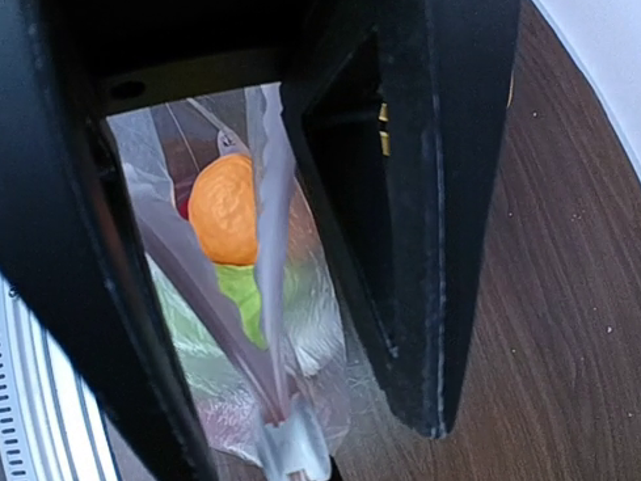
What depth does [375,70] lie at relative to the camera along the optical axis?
0.069 m

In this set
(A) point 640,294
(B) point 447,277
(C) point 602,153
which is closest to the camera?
(B) point 447,277

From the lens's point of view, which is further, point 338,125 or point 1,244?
point 338,125

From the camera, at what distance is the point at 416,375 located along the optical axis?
6.3 centimetres

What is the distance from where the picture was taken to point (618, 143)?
51.5 cm

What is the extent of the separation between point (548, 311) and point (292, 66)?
44.0cm

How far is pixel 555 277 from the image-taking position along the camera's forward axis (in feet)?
1.460

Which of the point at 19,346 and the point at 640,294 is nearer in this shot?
the point at 19,346

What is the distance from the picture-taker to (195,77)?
0.284 ft

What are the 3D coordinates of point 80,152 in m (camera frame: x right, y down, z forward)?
(-0.021, -0.008, 0.034)

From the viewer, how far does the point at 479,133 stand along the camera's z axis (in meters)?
0.047

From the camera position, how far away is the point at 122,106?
0.088m

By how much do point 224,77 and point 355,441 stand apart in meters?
0.365

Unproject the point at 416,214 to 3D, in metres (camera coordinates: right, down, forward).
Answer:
(0.012, -0.003, 0.053)

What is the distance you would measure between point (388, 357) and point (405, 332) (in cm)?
1.0

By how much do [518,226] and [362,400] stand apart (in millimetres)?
252

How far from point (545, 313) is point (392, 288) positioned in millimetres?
430

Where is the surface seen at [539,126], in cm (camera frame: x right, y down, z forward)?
(27.8, -14.3, 50.5)

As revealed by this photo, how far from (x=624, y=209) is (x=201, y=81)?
1.890ft

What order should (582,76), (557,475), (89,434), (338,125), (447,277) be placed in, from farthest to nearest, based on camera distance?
(582,76), (557,475), (89,434), (338,125), (447,277)

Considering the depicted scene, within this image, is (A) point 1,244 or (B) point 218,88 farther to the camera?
(B) point 218,88

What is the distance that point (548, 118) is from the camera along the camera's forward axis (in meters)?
0.511

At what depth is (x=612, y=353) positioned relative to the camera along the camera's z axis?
424 millimetres
